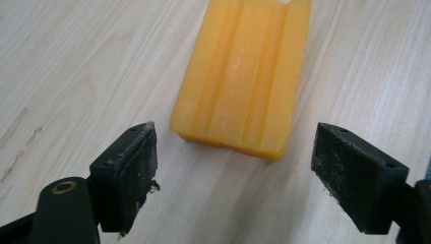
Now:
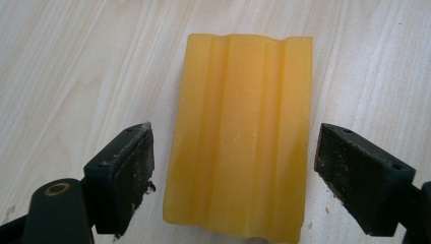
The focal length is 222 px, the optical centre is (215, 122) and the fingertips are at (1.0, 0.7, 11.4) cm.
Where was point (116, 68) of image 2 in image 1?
[147, 27]
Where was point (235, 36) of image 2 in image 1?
out of view
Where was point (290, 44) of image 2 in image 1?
[292, 5]
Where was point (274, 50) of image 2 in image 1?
[279, 13]
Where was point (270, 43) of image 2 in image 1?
[276, 5]
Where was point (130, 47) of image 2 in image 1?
[162, 12]
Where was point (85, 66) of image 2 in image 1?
[122, 24]
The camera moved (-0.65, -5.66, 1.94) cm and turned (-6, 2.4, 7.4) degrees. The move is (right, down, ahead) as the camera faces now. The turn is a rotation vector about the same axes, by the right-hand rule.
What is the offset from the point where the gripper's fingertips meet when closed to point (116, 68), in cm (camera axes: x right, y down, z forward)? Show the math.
Same point in image 1: (147, 27)
Lens distortion: small
With the camera's turn undone = (147, 27) rotated by (6, -2.4, -7.4) degrees = (119, 7)
Parallax in y = 7 - 68 = -61 px
Pixels from centre = 7 - 122 = -115 px
Depth = (focal length * move down - pixels from centre * move ahead) / parallax = (222 * (-5.66) - (-115) * 1.94) / (-61) = (-1256.52 - (-223.1)) / (-61) = -1033.42 / (-61) = 16.9 cm
Right of the camera = (x - centre x) * depth / focal length = (116 - 215) * 16.9 / 222 = -7.5 cm
Down from the camera = (y - centre y) * depth / focal length = (68 - 122) * 16.9 / 222 = -4.1 cm
From the fingertips = (right, down, depth) - fingertips = (-7.5, -4.1, 16.9) - (1.0, 0.7, 11.4) = (-8.5, -4.8, 5.5) cm
Is that point where the fingertips would close? no
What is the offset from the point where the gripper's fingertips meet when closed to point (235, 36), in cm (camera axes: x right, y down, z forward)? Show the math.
Same point in image 1: out of view, so can't triangulate
Estimated depth ≈ 12.4 cm
Right of the camera = (x - centre x) * depth / focal length = (235 - 215) * 12.4 / 222 = 1.1 cm
Down from the camera = (y - centre y) * depth / focal length = (36 - 122) * 12.4 / 222 = -4.8 cm
From the fingertips = (right, down, depth) - fingertips = (1.1, -4.8, 12.4) - (1.0, 0.7, 11.4) = (0.1, -5.5, 1.0) cm
Is that point where the fingertips would close? no
